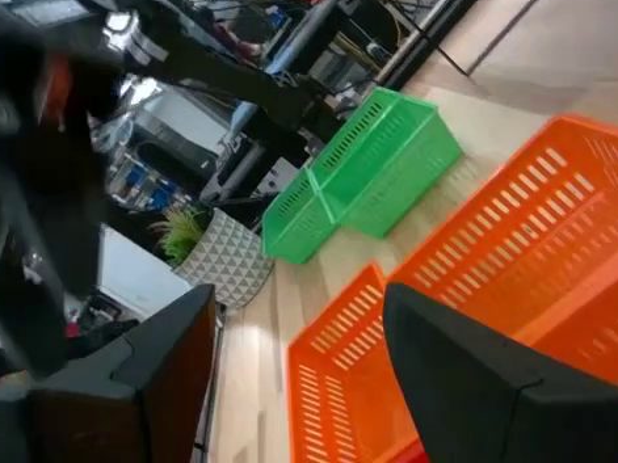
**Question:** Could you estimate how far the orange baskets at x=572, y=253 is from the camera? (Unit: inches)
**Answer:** about 10.7 inches

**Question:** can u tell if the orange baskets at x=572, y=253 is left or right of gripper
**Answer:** right

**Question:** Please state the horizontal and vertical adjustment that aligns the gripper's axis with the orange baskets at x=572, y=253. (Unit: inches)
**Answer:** right: 7.4 inches, down: 2.1 inches

